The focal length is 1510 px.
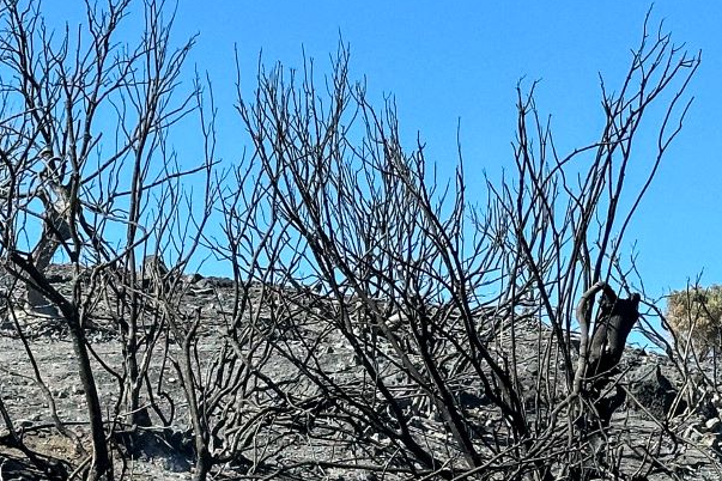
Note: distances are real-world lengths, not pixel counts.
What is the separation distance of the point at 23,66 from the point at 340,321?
2364 millimetres

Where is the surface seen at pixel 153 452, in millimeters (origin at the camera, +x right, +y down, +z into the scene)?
(-1186, 1217, 8588)

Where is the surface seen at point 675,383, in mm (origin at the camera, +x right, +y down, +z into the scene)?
(2310, 1050, 11006)

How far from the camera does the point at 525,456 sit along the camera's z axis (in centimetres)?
711

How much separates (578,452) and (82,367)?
94.0 inches

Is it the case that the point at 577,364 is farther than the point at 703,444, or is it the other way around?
the point at 703,444

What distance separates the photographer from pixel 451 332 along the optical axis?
7.93m

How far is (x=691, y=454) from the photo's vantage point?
10193 millimetres

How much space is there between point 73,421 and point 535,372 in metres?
2.85

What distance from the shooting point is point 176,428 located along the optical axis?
8811 mm

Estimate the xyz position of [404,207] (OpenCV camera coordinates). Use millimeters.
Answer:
(239, -182, 8364)

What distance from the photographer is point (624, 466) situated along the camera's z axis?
335 inches

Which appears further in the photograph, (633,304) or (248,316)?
(248,316)

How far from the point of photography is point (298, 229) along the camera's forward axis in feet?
24.9

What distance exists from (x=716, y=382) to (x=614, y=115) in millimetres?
3258

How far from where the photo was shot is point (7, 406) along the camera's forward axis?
9319mm

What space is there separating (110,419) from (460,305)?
2406 mm

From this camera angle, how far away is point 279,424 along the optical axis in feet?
26.5

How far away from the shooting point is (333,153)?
8307 millimetres

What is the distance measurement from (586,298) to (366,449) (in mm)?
1445

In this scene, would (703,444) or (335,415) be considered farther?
(703,444)
